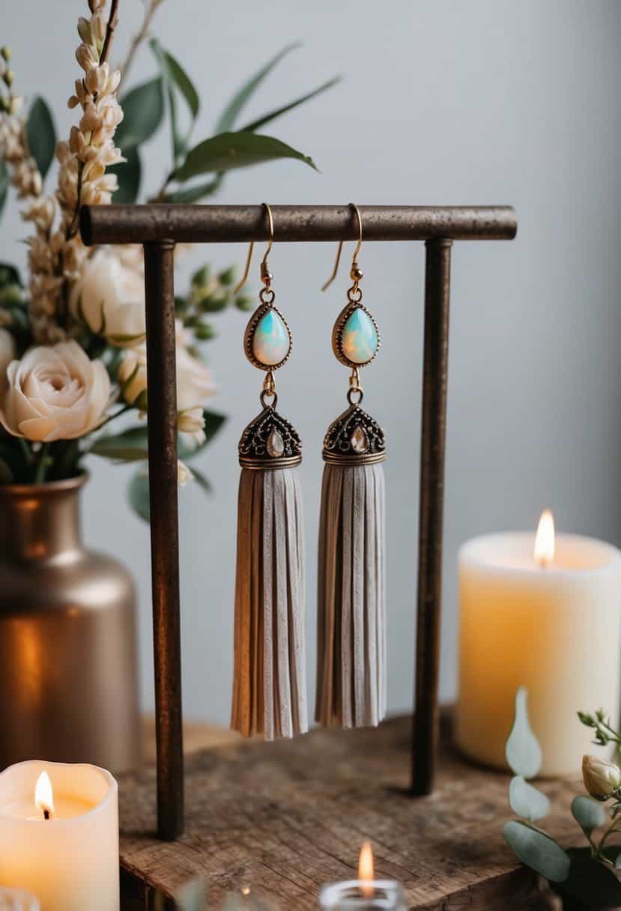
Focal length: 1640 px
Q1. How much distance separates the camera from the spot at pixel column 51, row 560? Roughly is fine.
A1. ~0.37 m.

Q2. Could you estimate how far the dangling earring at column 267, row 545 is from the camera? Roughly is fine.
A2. ~0.32 m.

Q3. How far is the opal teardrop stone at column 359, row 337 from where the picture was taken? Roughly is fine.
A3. ~0.33 m.

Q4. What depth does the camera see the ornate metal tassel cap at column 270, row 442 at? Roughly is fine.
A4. ~0.32 m.

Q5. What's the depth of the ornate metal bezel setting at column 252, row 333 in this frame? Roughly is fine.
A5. ~0.32 m.

